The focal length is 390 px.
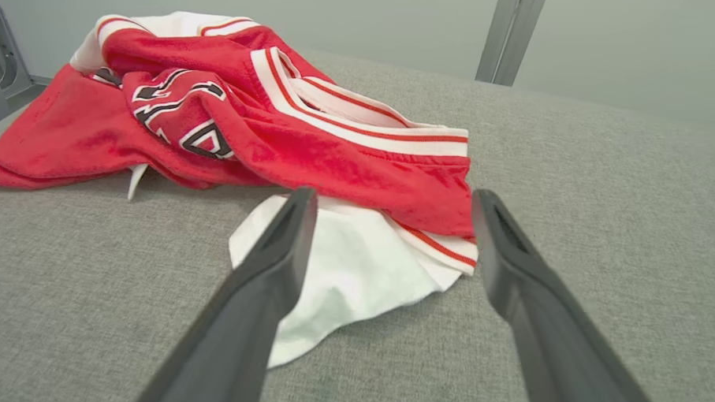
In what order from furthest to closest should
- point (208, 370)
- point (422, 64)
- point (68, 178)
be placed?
point (422, 64) → point (68, 178) → point (208, 370)

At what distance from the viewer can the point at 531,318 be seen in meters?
0.069

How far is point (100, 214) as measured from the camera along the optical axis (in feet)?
0.702

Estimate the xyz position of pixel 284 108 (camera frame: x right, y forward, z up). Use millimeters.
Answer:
(-46, 247, 60)

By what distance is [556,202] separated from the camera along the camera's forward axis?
9.62 inches

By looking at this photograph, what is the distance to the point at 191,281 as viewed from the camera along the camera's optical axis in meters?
0.189

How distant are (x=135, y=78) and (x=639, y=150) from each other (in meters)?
0.387

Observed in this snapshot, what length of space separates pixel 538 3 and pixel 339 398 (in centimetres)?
67.2

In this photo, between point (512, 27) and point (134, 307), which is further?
point (512, 27)

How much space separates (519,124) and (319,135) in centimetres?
20.2

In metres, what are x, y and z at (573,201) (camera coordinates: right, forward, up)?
(0.144, 0.247, 0.000)

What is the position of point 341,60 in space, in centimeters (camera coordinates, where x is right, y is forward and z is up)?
(-1.6, 40.2, 15.0)

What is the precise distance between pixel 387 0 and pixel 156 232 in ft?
1.932

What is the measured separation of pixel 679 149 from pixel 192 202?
40.1 cm

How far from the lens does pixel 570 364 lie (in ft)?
0.196

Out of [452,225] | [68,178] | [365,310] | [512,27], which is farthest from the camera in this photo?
[512,27]

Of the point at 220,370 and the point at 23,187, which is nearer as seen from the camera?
the point at 220,370

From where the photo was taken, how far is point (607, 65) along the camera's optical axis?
0.636 metres

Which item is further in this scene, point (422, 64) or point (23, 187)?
point (422, 64)

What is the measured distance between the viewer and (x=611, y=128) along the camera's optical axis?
0.339 metres

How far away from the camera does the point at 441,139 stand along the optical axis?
0.699ft

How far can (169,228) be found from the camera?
0.685ft

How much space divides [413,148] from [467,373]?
0.379 feet
